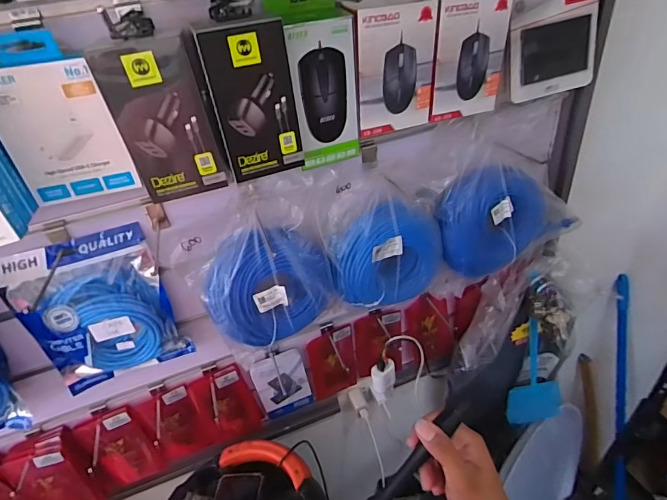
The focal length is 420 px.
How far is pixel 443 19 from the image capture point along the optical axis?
0.462m

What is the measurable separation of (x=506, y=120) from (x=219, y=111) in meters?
0.425

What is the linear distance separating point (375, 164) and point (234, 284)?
255 millimetres

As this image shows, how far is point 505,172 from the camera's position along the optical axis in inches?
24.11

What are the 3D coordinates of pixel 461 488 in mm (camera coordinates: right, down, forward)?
(120, 225, 391)

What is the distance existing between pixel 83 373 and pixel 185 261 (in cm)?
22.3

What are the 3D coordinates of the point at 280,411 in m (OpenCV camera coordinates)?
(-0.099, 0.303, 0.793)

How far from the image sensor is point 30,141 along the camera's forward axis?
0.404 meters

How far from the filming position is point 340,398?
2.889ft

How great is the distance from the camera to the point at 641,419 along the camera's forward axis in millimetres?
1100

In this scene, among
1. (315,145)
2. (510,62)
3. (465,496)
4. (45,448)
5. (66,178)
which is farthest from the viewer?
(45,448)

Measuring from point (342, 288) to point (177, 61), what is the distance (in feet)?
1.159

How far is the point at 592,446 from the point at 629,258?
0.614 metres

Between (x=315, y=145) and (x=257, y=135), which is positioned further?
(x=315, y=145)

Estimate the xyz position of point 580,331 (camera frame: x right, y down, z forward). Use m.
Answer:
(0.663, 0.219, 1.106)

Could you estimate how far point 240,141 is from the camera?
1.437 feet

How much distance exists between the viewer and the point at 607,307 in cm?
98.6

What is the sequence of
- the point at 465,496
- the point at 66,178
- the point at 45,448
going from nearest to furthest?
the point at 465,496
the point at 66,178
the point at 45,448

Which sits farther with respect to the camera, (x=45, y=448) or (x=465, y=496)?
(x=45, y=448)

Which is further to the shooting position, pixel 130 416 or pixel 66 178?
pixel 130 416

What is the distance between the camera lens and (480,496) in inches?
15.40

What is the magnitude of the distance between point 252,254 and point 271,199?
2.99 inches

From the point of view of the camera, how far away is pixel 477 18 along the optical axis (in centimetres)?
47.4
